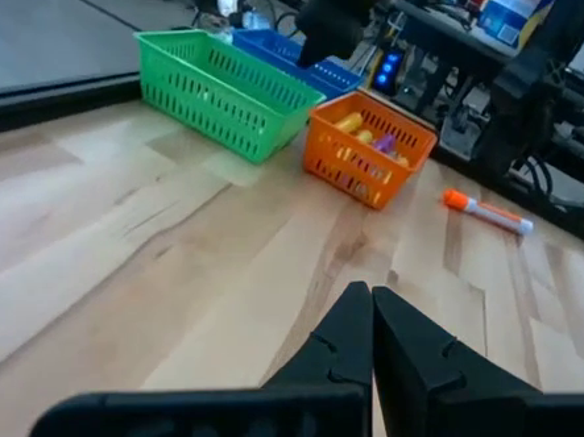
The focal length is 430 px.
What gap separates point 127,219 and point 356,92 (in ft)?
1.059

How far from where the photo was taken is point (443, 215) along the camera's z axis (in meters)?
0.454

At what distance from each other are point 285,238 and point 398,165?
0.125 meters

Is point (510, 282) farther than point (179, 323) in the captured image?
Yes

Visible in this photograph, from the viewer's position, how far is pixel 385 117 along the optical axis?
0.494 meters

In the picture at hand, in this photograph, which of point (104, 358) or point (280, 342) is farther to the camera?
point (280, 342)

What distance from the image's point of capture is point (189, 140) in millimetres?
381

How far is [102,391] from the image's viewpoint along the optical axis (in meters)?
0.185

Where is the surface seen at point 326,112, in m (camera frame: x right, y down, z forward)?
(0.034, -0.103, 0.417)

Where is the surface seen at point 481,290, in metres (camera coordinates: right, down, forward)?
(0.166, 0.063, 0.357)

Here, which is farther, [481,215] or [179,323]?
[481,215]

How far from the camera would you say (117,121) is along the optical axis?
0.362 metres

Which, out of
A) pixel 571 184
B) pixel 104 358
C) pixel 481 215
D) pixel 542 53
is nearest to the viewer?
pixel 104 358

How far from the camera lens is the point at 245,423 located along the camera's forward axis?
36 mm

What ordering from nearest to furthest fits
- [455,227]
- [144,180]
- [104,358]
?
[104,358] → [144,180] → [455,227]

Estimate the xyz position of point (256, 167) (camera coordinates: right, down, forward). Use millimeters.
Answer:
(-30, -45, 385)

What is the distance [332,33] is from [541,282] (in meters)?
0.322

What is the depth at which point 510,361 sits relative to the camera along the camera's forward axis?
29.3 cm

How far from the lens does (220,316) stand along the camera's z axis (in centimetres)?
23.7

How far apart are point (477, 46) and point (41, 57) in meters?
2.131

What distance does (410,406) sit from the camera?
68 mm

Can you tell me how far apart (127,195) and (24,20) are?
8.978 feet

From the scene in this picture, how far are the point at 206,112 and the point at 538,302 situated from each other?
348 mm
